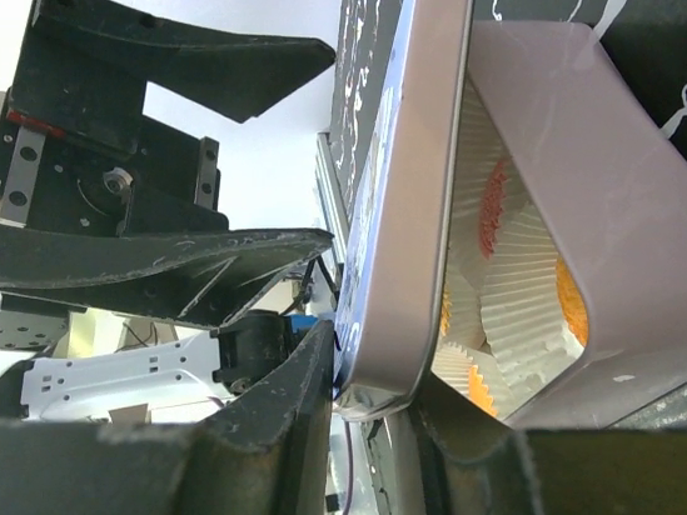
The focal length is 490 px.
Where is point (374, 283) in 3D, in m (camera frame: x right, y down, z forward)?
(0.005, 0.004, 0.081)

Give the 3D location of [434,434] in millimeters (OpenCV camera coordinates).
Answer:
(13, 26, 70)

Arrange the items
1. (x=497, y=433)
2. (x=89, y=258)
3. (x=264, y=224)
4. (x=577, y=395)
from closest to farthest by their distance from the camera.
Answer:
(x=497, y=433) < (x=577, y=395) < (x=89, y=258) < (x=264, y=224)

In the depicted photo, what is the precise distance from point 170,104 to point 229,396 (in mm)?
372

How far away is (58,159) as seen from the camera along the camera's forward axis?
0.719 feet

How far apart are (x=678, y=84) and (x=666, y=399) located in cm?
8.7

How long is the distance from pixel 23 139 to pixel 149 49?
65 millimetres

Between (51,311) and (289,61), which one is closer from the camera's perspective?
(289,61)

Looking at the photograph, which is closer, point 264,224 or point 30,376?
point 30,376

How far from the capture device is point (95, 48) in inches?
8.84

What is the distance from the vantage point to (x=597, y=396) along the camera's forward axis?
0.122 m

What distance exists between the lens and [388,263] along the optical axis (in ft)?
0.268

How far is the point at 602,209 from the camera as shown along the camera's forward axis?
0.103 meters

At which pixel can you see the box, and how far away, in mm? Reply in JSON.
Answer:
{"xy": [637, 243], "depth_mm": 99}

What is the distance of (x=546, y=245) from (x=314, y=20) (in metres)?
0.492

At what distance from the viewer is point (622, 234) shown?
0.326 feet

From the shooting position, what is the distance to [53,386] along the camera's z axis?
48.9 centimetres

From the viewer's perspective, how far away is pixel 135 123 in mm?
235
